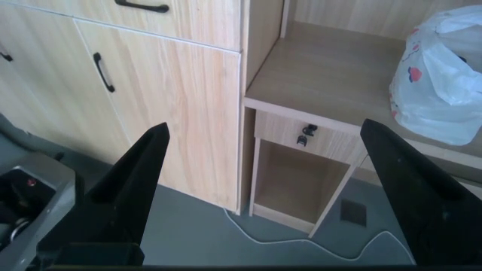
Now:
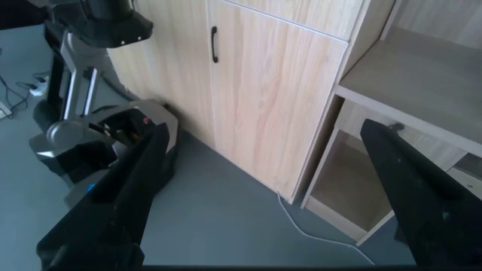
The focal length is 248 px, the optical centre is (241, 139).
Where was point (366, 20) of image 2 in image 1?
[252, 27]
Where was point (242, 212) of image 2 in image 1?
[190, 240]
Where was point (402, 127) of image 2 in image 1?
[315, 128]
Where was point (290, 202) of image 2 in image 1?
[237, 214]
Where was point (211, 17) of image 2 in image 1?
[88, 43]
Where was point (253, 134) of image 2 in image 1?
[179, 157]
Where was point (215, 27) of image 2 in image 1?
[97, 54]
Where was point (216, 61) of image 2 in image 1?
[112, 90]
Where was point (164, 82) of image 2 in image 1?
[65, 120]
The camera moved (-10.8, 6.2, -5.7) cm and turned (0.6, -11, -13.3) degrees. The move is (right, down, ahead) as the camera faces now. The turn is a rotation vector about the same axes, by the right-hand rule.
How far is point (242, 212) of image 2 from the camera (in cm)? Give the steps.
Same point in image 1: (190, 240)
Lens distortion: small
Corrected for the turn = (190, 240) rotated by (-0.6, 11, 13.3) degrees = (216, 231)
Parallax in x = 216 - 242 = -26 px
Pixels from centre = 216 - 241 = -25 px
Depth = (focal length × move right - pixels from centre × move ahead) / parallax = (248 × (-10.8) - (-25) × (-5.7)) / (-26) = (-2678.4 - 142.5) / (-26) = -2820.9 / (-26) = 108.5 cm
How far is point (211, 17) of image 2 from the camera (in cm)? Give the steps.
Same point in image 1: (88, 43)
Lens distortion: small
Corrected for the turn = (88, 43) rotated by (-0.6, 11, 13.3) degrees = (170, 29)
Parallax in x = 170 - 211 = -41 px
Pixels from centre = 170 - 241 = -71 px
Depth = (focal length × move right - pixels from centre × move ahead) / parallax = (248 × (-10.8) - (-71) × (-5.7)) / (-41) = (-2678.4 - 404.7) / (-41) = -3083.1 / (-41) = 75.2 cm
